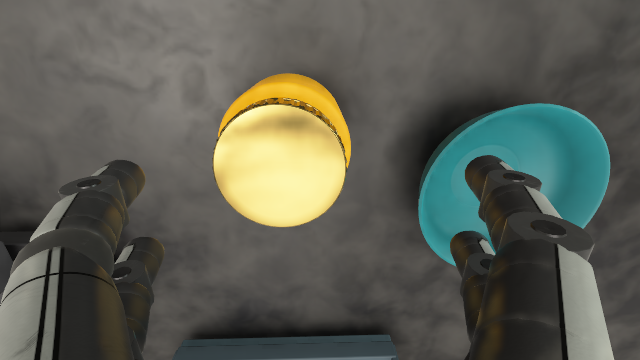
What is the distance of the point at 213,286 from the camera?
33.8 cm

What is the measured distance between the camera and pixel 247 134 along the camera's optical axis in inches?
6.53

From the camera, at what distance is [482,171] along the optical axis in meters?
0.116

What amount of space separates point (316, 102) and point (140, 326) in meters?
0.141

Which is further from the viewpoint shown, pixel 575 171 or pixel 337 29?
pixel 575 171

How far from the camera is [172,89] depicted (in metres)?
0.252

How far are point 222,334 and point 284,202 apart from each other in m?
0.269

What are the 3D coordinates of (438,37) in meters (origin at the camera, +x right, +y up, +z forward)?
(0.093, 0.112, 0.242)

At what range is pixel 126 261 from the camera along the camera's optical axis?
121mm

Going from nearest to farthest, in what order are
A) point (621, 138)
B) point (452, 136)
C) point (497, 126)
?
point (452, 136) → point (497, 126) → point (621, 138)

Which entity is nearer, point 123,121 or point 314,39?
point 314,39

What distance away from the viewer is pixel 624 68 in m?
0.256

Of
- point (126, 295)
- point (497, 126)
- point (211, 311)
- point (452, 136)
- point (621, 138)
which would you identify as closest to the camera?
point (126, 295)

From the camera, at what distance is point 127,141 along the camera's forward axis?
26.9 centimetres

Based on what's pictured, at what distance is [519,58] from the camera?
0.250 m

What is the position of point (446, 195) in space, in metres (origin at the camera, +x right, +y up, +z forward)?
(0.119, -0.015, 0.288)

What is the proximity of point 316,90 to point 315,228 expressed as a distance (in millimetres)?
157

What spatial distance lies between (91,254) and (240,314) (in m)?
0.318

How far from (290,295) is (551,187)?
0.281 meters

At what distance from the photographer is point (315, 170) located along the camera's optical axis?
17.6cm

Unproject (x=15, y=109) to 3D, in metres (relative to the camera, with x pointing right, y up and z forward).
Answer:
(-0.253, 0.059, 0.255)

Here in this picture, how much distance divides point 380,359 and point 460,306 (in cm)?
11.3

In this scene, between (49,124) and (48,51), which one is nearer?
(48,51)
